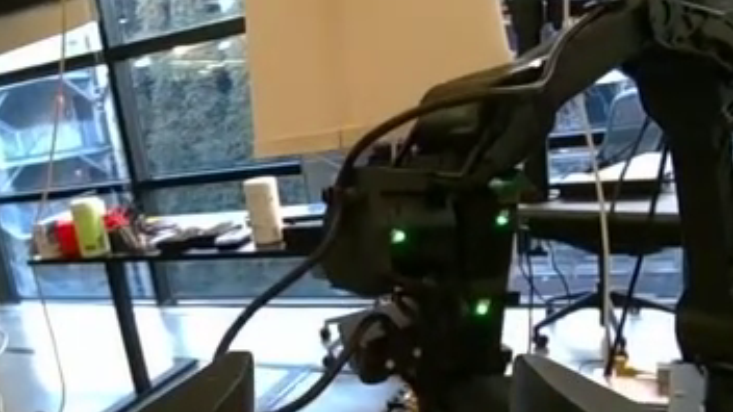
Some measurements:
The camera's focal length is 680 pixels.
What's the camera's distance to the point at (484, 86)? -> roughly 0.439 metres
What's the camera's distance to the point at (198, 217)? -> roughly 2.812 metres
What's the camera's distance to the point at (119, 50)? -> roughly 4.163 metres
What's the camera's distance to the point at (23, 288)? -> roughly 4.815 metres
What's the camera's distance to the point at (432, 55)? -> roughly 0.561 metres
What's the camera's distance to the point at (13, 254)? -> roughly 4.777 metres
